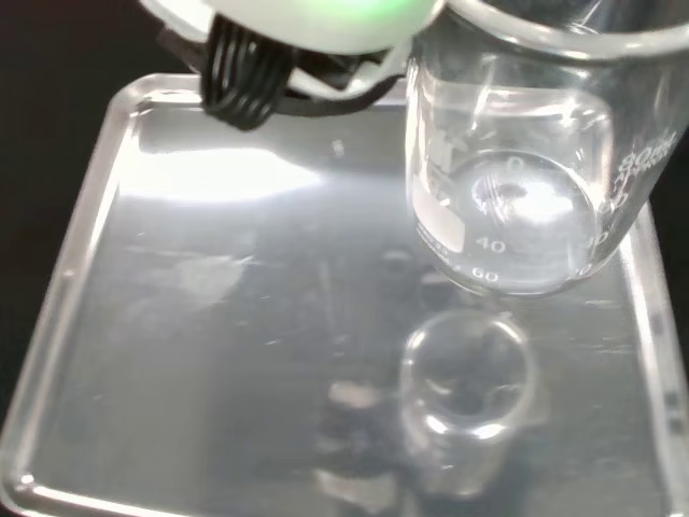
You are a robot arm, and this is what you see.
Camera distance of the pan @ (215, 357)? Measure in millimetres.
291

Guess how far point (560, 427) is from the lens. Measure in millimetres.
267

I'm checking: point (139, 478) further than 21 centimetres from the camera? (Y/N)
Y

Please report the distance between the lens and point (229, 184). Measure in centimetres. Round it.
34

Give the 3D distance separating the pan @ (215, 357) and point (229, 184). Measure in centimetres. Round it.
9

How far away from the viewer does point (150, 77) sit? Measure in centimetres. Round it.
37

